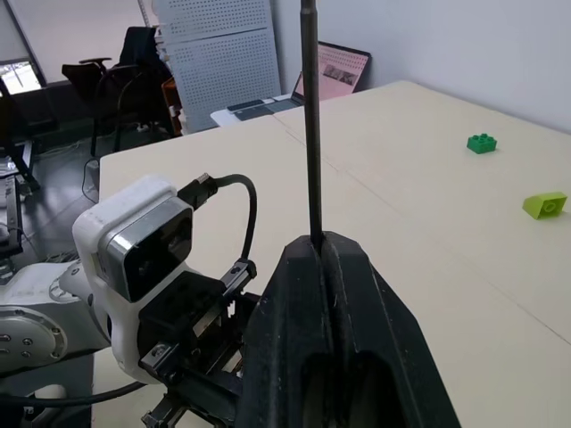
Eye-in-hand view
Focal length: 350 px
In terms of distance to the camera, between point [434, 270] and point [343, 283] the larger belongs to point [434, 270].
The camera is separated from point [169, 372] by 16.8 centimetres.
The camera sees point [395, 233] at a depth of 43.9 centimetres.
From the viewpoint of this photo, point [251, 354] is 6.1 centimetres away.
